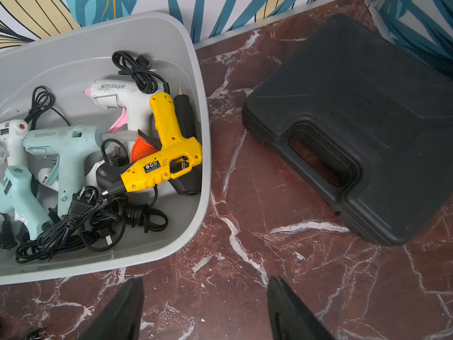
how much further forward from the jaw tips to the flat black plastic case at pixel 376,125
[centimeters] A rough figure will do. 17 centimeters
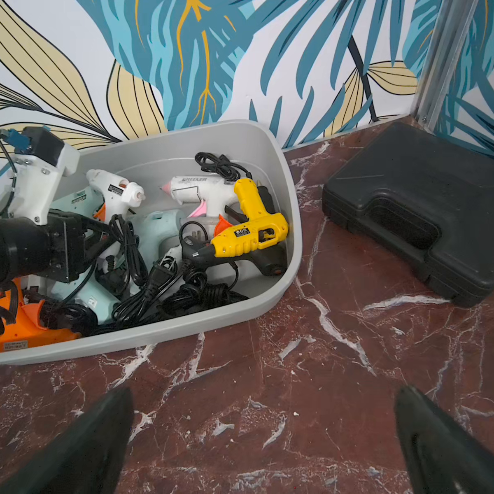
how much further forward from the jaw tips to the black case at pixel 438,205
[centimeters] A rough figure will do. 27 centimeters
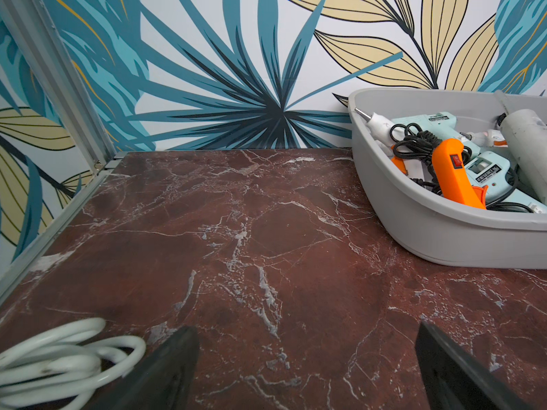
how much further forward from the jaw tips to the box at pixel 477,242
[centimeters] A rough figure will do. 10 centimeters
